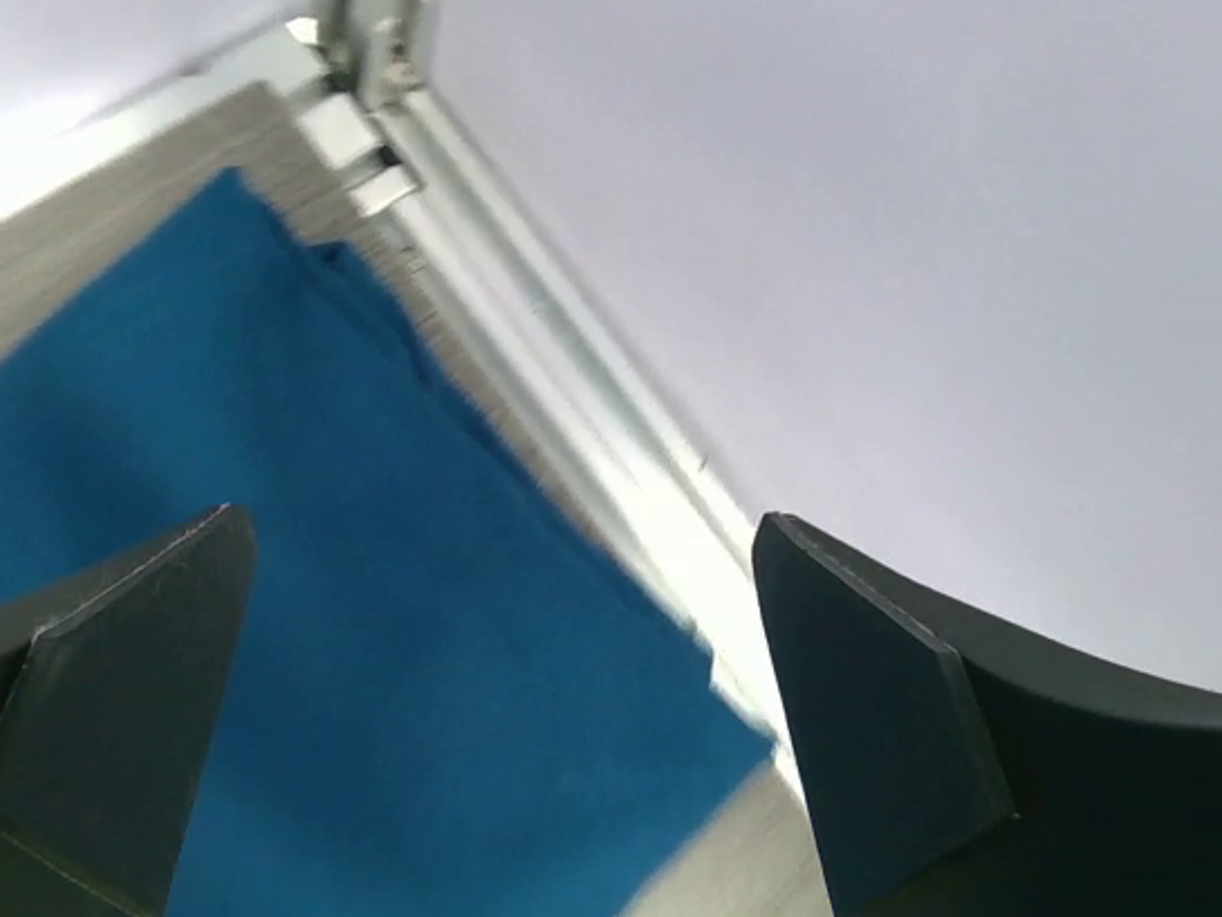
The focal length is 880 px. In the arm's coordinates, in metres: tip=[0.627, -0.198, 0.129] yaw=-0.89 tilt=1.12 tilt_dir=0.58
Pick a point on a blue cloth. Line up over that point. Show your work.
Blue cloth: at (471, 736)
Where the gripper would land: (427, 578)
Offset right in the image ≈ 0.014 m
Offset up in the image ≈ -0.042 m
Image right, in the arm's axes = (cos(yaw), sin(yaw)) = (cos(-0.89), sin(-0.89)) = (0.629, -0.777)
Image up, in the arm's axes = (-sin(yaw), cos(yaw)) = (0.777, 0.629)
Move = offset right × image right + offset up × image up = 0.014 × (0.629, -0.777) + (-0.042) × (0.777, 0.629) = (-0.024, -0.037) m
New position = tip + move = (0.627, -0.198) + (-0.024, -0.037) = (0.603, -0.235) m
Distance to move = √((-0.024)² + (-0.037)²) = 0.044 m
Lined up already (within 0.02 m)? 0.044 ≥ 0.02, so no
